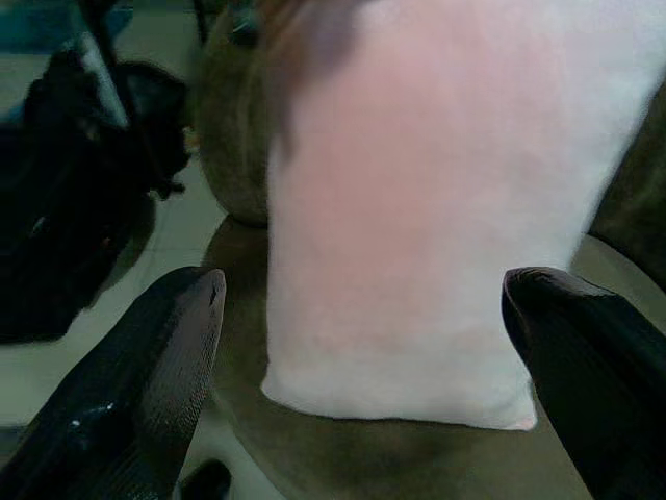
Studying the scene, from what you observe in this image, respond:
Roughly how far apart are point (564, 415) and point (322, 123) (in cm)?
23.4

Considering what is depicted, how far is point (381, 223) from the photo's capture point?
0.975ft

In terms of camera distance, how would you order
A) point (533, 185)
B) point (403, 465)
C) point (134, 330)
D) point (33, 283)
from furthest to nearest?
point (33, 283)
point (403, 465)
point (533, 185)
point (134, 330)

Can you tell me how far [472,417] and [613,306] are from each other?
350 mm

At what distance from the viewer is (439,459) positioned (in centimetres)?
40.7

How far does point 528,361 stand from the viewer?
9.4 centimetres

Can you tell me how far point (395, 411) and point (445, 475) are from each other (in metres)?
0.081

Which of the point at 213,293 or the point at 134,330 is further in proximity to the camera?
the point at 213,293

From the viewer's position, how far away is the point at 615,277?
0.573 meters

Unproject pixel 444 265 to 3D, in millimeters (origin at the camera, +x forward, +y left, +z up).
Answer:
(304, -81, -13)

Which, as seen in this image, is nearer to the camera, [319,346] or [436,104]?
[436,104]

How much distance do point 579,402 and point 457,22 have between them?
0.752 ft

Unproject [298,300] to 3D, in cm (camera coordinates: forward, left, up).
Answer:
(35.3, 2.8, -4.5)

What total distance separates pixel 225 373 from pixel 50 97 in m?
0.856

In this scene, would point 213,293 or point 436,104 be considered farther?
point 436,104

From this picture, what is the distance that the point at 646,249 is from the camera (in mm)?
576

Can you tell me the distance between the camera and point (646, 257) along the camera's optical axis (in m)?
0.580

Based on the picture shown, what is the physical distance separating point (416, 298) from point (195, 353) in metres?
0.254

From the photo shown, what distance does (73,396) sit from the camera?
60 millimetres

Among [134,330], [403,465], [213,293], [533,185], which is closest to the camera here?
[134,330]

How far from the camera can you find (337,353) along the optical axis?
0.364 m

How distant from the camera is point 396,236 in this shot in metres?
0.300

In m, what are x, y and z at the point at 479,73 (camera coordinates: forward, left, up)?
(0.250, -0.087, 0.102)
